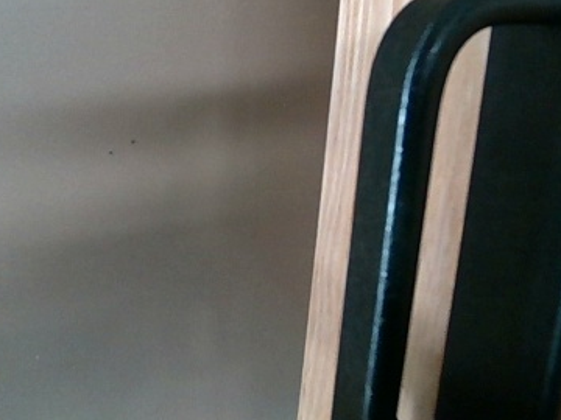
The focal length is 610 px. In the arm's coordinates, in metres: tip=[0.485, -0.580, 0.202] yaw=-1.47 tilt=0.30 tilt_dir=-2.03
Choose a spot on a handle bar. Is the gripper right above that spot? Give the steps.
Handle bar: pixel (390, 252)
Where the gripper would land: (94, 154)
Gap right in the picture ≈ 0.027 m
Gap up in the picture ≈ 0.058 m, ignoring height (the point only appears below the landing spot because of the viewpoint)
Picture right, in the arm's axes = (cos(yaw), sin(yaw)) = (cos(-1.47), sin(-1.47)) = (0.101, -0.995)
Picture up, in the arm's axes = (-sin(yaw), cos(yaw)) = (0.995, 0.101)
Move = gap right × picture right + gap up × picture up = 0.027 × (0.101, -0.995) + 0.058 × (0.995, 0.101) = (0.060, -0.021) m
Target = tip + move = (0.485, -0.580) + (0.060, -0.021) = (0.545, -0.601) m
Length of the move = √(0.060² + (-0.021)²) = 0.064 m
Lined up (within 0.02 m)? 0.064 ≥ 0.02, so no
